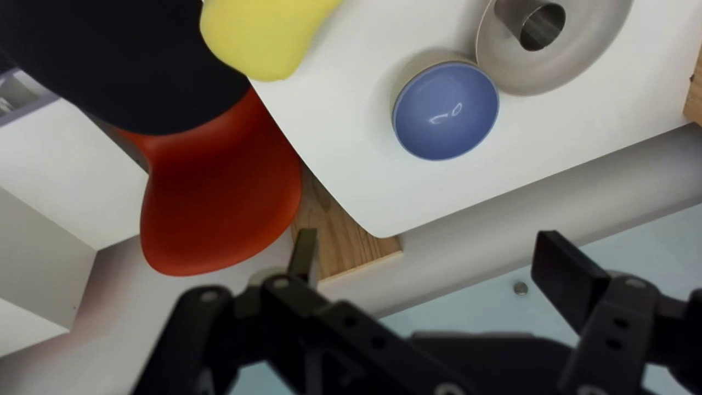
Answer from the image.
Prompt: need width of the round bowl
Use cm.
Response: 15.0

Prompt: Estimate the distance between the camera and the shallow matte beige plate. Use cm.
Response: 59.7

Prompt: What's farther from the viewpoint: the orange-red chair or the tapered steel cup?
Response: orange-red chair

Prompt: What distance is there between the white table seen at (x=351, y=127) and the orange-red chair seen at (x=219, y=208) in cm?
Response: 38.4

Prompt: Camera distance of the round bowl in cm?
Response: 62.5

